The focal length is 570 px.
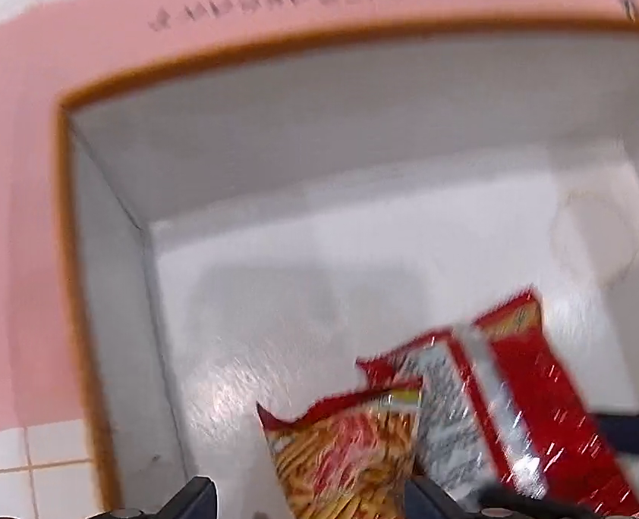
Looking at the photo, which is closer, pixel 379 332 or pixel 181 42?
pixel 379 332

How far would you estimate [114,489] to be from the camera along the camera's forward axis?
0.459 feet

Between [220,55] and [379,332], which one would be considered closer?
[220,55]

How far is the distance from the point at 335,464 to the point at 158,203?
0.488 feet

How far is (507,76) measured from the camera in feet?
0.769

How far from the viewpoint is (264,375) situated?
25.7 centimetres

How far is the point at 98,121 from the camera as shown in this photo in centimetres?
19.4

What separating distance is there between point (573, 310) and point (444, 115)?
11.9 cm

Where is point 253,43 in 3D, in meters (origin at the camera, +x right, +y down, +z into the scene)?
(-0.022, -0.076, 0.186)

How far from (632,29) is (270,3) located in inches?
8.80

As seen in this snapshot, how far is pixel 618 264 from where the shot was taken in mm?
285

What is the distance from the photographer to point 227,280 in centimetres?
27.3

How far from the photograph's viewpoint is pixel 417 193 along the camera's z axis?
293 mm

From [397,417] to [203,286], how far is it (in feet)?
0.389

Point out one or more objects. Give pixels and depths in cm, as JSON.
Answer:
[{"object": "red foil snack bag", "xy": [520, 411], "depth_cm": 19.9}, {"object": "orange-and-red snack bag", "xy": [352, 486], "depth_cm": 18.8}]

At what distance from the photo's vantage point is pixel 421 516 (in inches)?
4.75

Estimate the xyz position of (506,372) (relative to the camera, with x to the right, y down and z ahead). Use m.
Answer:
(0.073, 0.042, 0.210)

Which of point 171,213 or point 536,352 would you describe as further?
point 171,213
